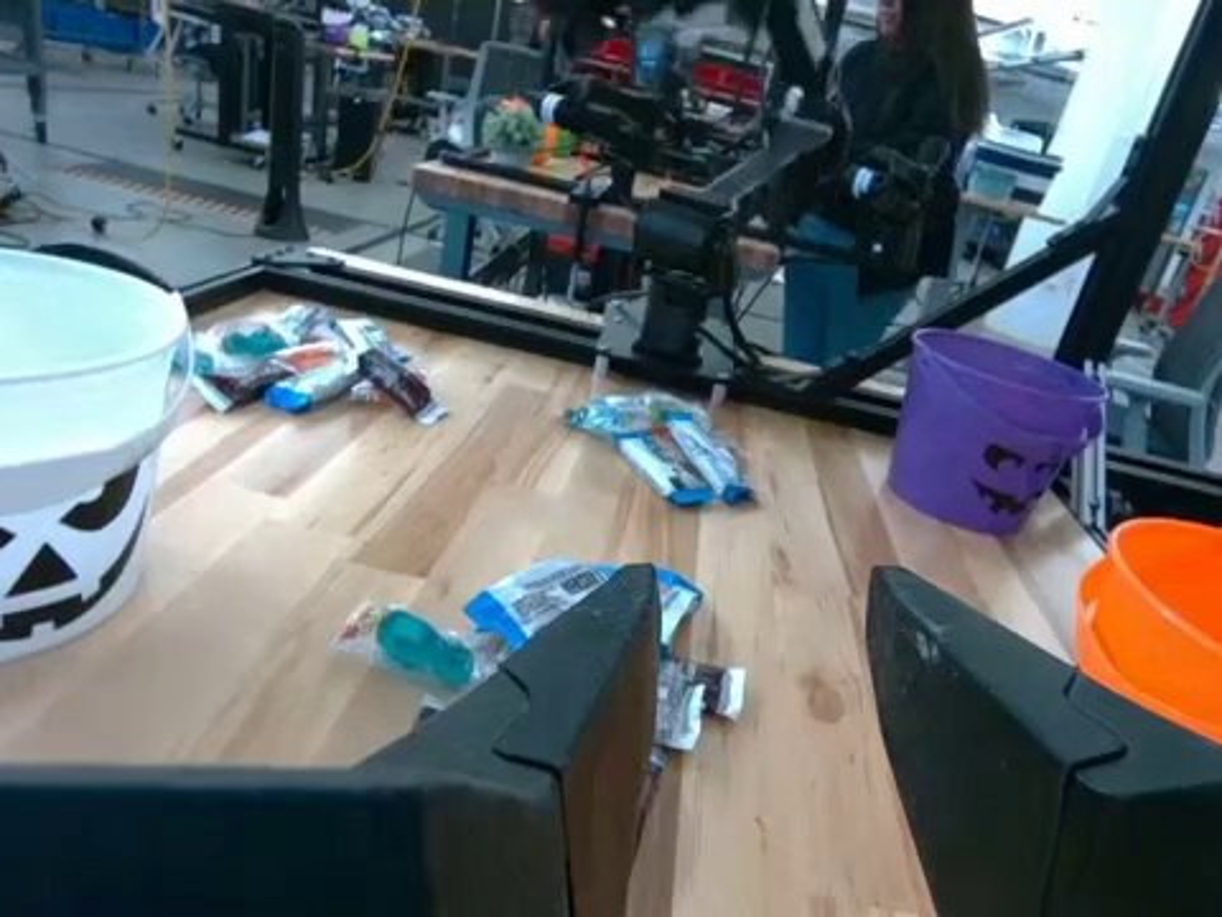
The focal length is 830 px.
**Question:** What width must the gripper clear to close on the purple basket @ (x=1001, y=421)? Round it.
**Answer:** Around 12 cm across.

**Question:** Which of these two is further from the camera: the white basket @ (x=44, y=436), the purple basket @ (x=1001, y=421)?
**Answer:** Looks like the purple basket.

